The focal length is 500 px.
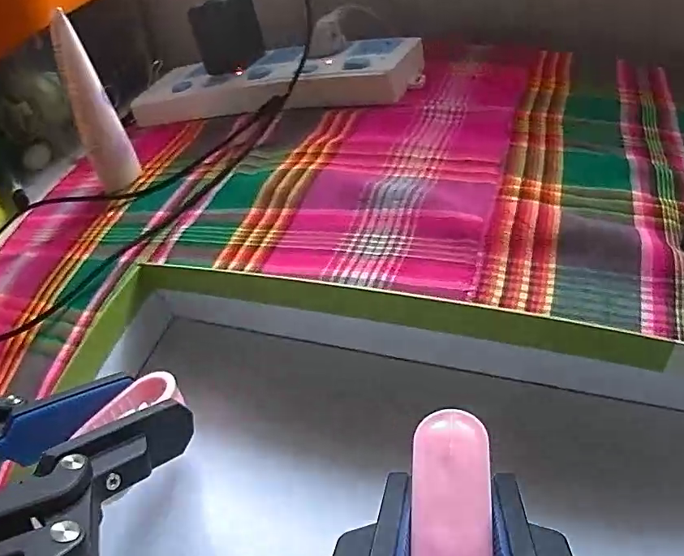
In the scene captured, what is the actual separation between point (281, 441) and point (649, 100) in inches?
12.37

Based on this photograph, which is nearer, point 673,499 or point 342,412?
point 673,499

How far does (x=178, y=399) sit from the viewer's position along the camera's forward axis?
15.9 centimetres

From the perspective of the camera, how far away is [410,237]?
0.22 m

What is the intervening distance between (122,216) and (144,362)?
0.478 feet

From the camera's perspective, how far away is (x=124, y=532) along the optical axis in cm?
15.6

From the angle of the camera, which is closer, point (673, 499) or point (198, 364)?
point (673, 499)

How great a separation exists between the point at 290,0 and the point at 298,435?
0.46 meters

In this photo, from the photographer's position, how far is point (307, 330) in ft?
0.61

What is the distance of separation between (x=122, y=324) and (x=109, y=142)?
0.18 meters

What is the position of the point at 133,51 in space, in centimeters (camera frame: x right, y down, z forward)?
(-25.4, -27.0, 51.1)

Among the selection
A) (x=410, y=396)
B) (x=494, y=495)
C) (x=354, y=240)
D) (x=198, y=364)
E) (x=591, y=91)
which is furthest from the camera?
(x=591, y=91)

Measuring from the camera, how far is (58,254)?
308 mm

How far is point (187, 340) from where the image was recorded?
0.21 meters

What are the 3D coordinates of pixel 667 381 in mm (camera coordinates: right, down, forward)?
(97, 29, 125)

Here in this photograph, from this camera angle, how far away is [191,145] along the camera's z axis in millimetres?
363

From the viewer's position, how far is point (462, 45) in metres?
0.39

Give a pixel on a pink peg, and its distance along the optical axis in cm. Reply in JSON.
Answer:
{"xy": [451, 510], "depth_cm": 9.6}
